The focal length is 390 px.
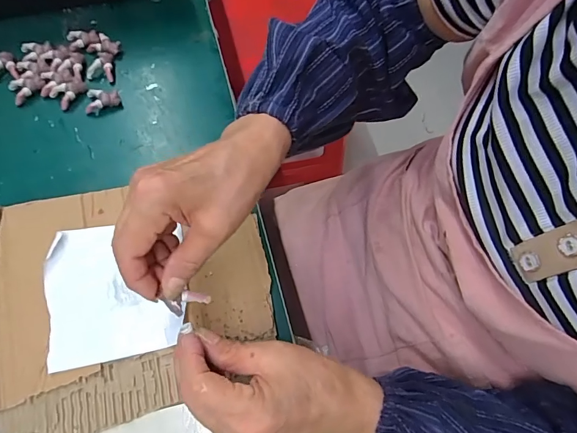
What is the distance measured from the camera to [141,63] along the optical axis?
453mm

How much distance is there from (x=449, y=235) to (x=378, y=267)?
10.6 centimetres

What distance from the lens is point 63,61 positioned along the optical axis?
43.4 cm

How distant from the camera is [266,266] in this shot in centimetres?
35.7

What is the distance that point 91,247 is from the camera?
35.2cm

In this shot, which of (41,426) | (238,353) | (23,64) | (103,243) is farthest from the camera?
(23,64)

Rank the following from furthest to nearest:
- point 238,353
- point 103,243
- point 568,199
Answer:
1. point 103,243
2. point 238,353
3. point 568,199

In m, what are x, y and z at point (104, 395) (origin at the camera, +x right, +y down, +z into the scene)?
(-0.146, 0.142, 0.308)

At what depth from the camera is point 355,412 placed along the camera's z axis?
9.97 inches

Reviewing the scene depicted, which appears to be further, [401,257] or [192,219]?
[401,257]

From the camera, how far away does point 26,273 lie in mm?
335

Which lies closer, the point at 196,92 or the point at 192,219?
the point at 192,219

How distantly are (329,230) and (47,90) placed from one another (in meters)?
0.352

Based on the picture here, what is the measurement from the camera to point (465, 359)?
33.9cm

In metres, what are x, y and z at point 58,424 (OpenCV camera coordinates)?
(-0.177, 0.160, 0.299)

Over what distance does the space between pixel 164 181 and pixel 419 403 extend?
0.221 metres

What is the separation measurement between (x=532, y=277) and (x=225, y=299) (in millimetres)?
232

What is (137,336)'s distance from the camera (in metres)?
0.325

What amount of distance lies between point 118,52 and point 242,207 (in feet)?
1.030

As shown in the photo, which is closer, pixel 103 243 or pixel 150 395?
pixel 150 395

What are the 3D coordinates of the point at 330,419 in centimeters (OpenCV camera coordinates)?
(2.7, 13.0, 24.9)

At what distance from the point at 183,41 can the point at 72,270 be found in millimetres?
300

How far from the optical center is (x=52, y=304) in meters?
0.329
